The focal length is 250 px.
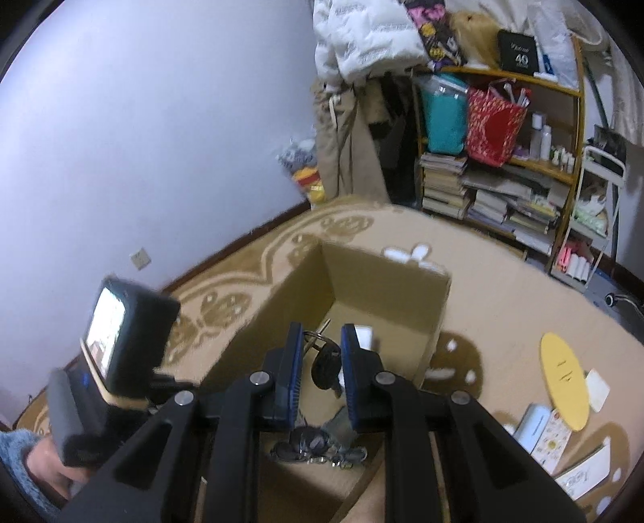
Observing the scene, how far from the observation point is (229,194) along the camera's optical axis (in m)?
1.116

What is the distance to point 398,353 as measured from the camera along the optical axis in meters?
0.263

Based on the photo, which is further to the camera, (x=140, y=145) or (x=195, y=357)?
(x=140, y=145)

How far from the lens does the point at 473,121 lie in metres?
0.612

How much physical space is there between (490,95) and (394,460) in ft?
2.982

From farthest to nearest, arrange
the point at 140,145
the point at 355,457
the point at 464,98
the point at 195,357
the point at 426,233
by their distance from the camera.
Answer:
the point at 140,145, the point at 464,98, the point at 426,233, the point at 195,357, the point at 355,457

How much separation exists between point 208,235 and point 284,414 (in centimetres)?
123.3

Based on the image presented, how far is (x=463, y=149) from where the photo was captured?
772 mm

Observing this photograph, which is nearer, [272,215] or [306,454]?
[306,454]

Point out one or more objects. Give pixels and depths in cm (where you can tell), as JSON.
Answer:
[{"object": "white card", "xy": [597, 384]}, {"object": "sticker sheet", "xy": [553, 438]}, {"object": "black-headed key", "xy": [326, 368]}, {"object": "crowded shelf", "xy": [503, 161], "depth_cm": 62.3}, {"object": "pale blue box", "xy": [531, 422]}]

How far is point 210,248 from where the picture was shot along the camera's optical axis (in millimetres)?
1185

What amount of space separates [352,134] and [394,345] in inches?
38.49

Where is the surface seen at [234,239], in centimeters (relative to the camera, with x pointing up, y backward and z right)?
(14.8, -124.5, -45.2)

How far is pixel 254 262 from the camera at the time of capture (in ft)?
1.570

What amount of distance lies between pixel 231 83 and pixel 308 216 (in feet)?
2.838

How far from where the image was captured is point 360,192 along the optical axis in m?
1.152

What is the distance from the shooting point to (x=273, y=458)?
0.651ft

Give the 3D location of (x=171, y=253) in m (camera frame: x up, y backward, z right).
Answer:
(0.068, -1.066, -0.733)
